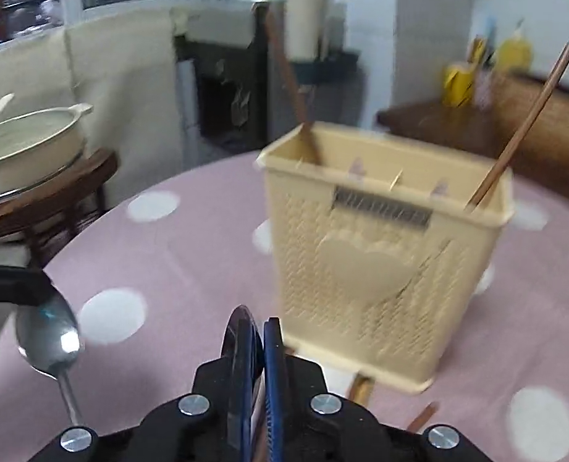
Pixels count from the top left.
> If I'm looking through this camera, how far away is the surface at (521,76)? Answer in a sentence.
The distance from the camera to the surface at (521,76) is 729 mm.
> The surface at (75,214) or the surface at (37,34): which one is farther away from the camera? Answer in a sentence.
Of the surface at (75,214) and the surface at (37,34), the one with the larger depth is the surface at (37,34).
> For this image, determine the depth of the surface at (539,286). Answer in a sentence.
The surface at (539,286) lies at roughly 341 mm from the camera.
